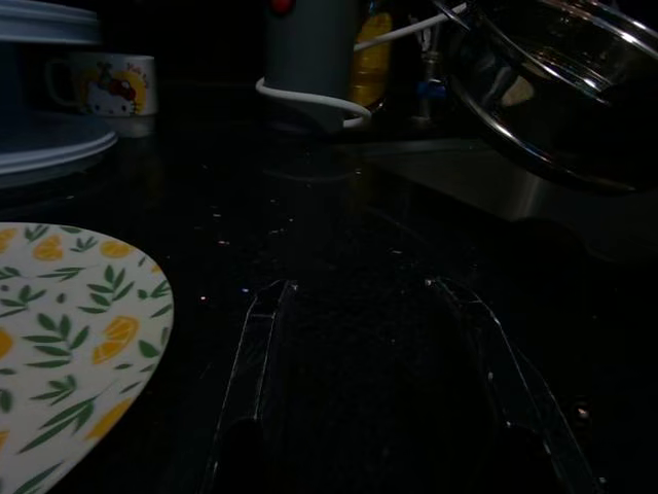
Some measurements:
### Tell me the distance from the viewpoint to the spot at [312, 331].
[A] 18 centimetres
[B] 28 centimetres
[A]

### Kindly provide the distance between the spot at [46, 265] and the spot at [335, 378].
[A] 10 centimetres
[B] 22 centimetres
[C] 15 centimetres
[C]

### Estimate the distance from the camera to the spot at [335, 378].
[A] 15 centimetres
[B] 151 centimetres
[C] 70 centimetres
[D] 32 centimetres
[A]

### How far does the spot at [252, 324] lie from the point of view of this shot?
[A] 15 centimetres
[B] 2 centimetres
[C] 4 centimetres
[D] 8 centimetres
[D]

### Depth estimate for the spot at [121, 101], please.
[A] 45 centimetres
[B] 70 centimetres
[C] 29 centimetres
[A]

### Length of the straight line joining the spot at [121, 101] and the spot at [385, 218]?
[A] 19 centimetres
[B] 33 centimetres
[B]

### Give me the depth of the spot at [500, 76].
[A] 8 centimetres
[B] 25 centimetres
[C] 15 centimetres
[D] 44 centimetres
[B]

